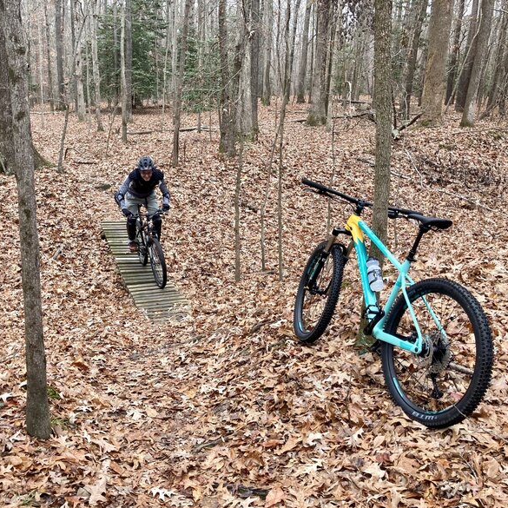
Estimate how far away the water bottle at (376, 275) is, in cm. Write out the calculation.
Endpoints: (370, 257), (377, 292)
True size ≈ 35.0 cm
Size in the image = √((377 - 370)² + (292 - 257)²) = 36 px
Focal length ≈ 450 px
Distance from the camera = focal length · true size / size in the image = 450 · 35.0 / 36 = 437.5 cm
